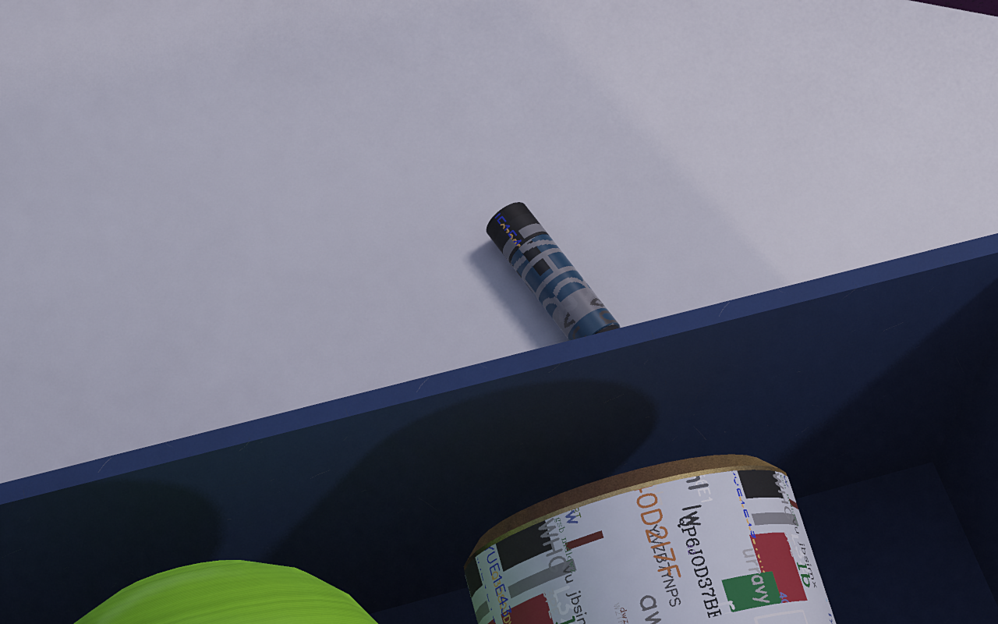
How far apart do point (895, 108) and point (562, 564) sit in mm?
273

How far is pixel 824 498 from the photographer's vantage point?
1.774 ft

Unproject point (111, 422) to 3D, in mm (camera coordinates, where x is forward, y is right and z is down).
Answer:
(552, -110, 31)

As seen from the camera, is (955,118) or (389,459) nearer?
(389,459)

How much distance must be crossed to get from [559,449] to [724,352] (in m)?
0.05

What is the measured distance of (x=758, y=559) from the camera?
1.288 ft

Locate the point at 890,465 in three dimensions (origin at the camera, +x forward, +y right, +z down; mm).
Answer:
(539, 109, 43)

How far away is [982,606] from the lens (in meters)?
0.53

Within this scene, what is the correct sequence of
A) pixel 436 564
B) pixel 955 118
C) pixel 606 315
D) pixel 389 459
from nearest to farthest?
pixel 389 459, pixel 436 564, pixel 606 315, pixel 955 118

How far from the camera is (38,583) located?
0.45 m

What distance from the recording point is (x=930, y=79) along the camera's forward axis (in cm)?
61.8

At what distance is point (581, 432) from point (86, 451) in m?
0.16

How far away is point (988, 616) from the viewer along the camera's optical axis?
0.52 meters

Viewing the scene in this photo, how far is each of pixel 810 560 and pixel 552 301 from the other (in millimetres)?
171

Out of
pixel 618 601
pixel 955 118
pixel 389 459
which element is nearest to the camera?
pixel 618 601

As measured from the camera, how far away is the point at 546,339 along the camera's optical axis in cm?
56.8

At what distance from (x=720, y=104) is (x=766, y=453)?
147mm

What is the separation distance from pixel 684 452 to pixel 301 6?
0.22m

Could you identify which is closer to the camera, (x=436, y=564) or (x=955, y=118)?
(x=436, y=564)

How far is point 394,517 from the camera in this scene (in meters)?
0.47

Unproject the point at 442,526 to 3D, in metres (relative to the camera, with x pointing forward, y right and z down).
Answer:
(0.485, -0.014, 0.054)

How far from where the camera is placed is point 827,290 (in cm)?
43.8
